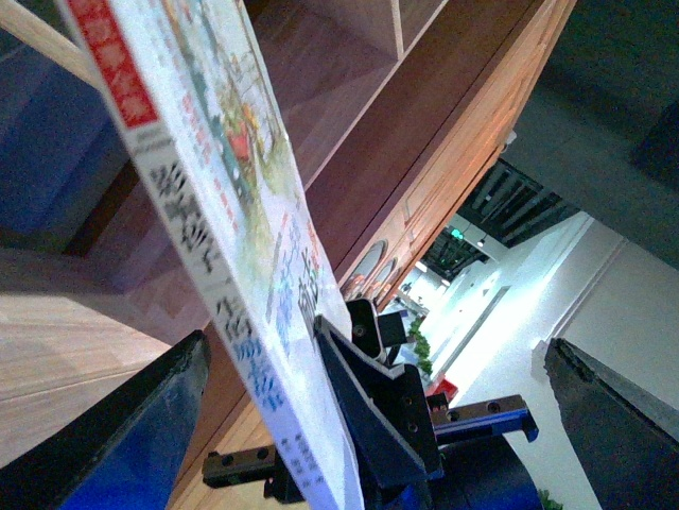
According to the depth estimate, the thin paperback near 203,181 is 9.0 cm from the camera.
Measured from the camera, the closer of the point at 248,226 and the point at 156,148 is the point at 156,148.
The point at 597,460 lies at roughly 8.5 cm from the camera.
